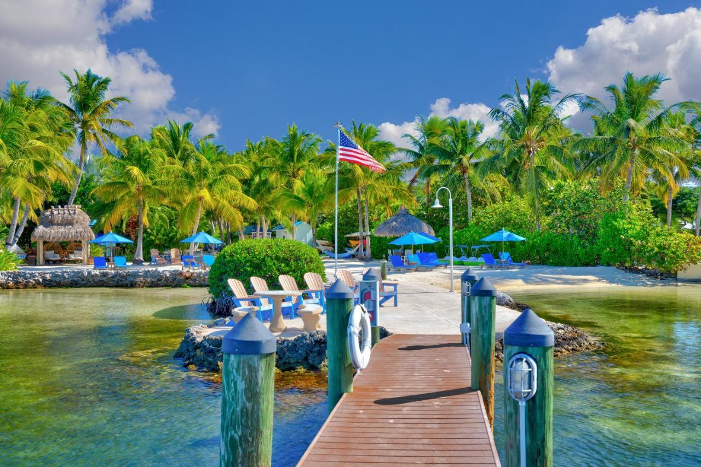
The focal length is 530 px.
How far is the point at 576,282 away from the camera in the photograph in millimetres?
21109

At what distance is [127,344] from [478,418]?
8.13m

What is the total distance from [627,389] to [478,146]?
2661 centimetres

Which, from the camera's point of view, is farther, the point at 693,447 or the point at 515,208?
the point at 515,208

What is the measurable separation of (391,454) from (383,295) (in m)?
8.24

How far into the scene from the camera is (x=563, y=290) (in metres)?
18.8

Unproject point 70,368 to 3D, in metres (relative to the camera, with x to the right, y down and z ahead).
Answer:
(-4.57, 2.21, 8.70)

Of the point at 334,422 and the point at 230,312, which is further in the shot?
the point at 230,312

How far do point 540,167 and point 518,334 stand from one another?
99.9 ft

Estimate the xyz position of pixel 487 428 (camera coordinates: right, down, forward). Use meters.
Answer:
(1.08, 1.54, 4.21)

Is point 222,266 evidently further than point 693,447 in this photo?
Yes

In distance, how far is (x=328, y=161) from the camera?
1275 inches

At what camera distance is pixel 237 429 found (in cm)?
288

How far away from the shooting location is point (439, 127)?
3794cm

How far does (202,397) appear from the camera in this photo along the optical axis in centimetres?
718

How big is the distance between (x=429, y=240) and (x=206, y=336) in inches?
732

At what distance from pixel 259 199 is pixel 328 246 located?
35.1 ft

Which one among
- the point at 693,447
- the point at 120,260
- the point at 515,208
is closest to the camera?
the point at 693,447

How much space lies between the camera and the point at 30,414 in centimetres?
661

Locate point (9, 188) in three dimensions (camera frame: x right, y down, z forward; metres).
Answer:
(-16.13, -2.15, 25.22)

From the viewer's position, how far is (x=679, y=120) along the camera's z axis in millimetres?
33062

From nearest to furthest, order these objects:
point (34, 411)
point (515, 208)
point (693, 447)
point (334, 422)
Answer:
point (334, 422) → point (693, 447) → point (34, 411) → point (515, 208)

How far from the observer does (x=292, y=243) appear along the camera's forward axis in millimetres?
13758
